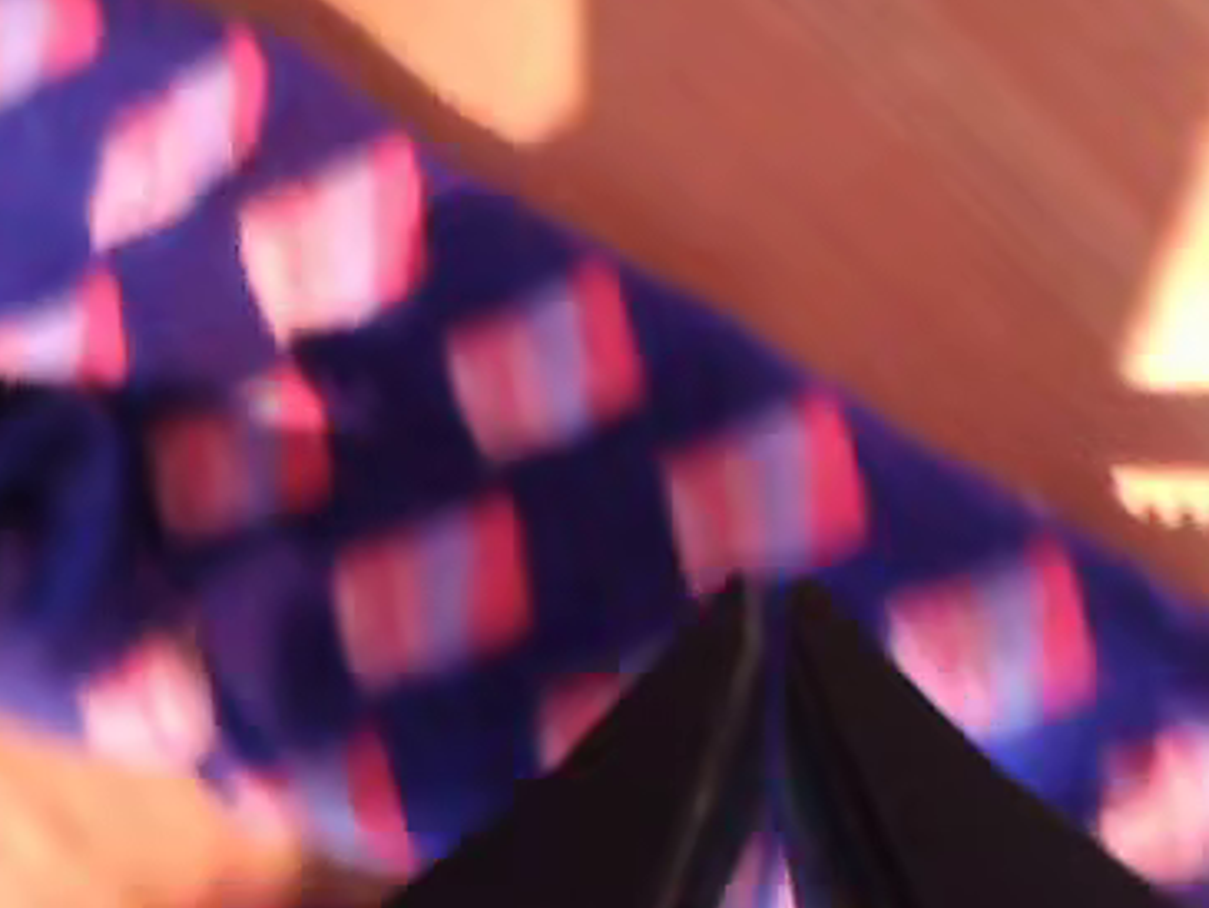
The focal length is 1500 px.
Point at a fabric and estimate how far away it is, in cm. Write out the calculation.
Pixel: (491, 472)
Edge pixels: (232, 805), (566, 232)
Span in pixels = √((566 − 232)² + (805 − 232)²) = 663 px
True span ≈ 7.3 cm
Depth = focal length × true span / span in pixels = 1500 × 7.3 / 663 = 16.5 cm
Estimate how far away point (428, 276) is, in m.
0.16
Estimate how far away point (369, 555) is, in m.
0.16
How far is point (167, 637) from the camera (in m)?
0.16
